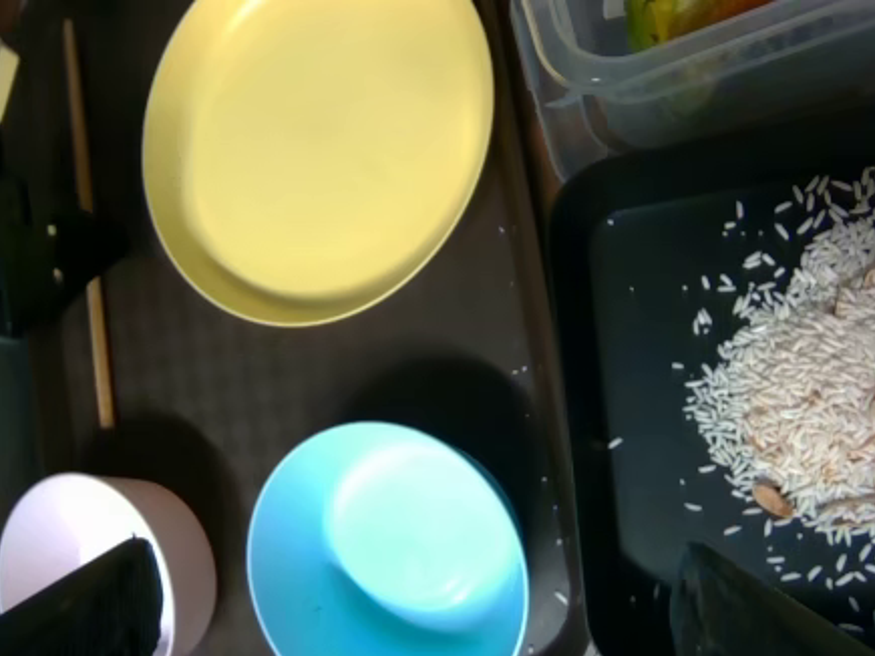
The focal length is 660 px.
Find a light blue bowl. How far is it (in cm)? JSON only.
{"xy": [385, 544], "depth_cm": 29.6}
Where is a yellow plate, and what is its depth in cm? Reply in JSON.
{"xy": [322, 101], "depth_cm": 31.3}
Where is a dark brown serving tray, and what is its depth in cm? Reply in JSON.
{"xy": [435, 363], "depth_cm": 29.4}
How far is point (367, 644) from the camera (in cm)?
28.5
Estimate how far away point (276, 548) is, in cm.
28.2
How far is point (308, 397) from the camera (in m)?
0.319
